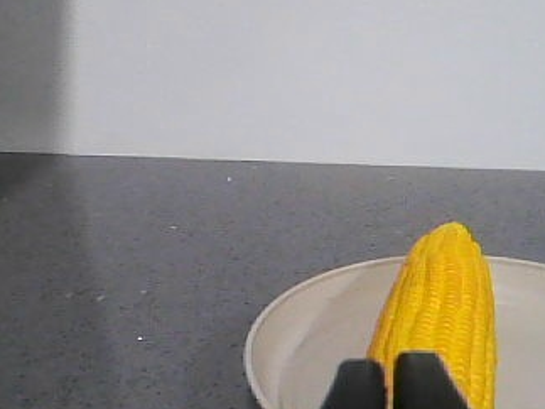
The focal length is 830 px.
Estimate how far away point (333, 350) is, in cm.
37.5
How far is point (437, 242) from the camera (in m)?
0.410
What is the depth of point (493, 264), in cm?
44.1
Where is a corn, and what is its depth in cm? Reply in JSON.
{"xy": [439, 308], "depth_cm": 35.1}
